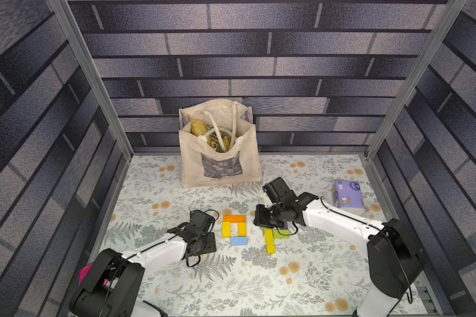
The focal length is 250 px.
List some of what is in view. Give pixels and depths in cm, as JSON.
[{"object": "beige canvas tote bag", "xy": [219, 141], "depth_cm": 97.4}]
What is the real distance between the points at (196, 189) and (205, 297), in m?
0.45
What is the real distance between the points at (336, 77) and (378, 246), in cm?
73.5
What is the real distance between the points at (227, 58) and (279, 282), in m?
0.81
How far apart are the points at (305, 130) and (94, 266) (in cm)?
100.0
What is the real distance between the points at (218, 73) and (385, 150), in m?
0.82
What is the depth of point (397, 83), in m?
1.00
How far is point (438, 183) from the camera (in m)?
0.84
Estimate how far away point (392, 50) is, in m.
0.90
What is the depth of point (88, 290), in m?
0.45
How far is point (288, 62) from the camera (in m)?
0.94
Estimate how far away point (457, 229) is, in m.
0.77
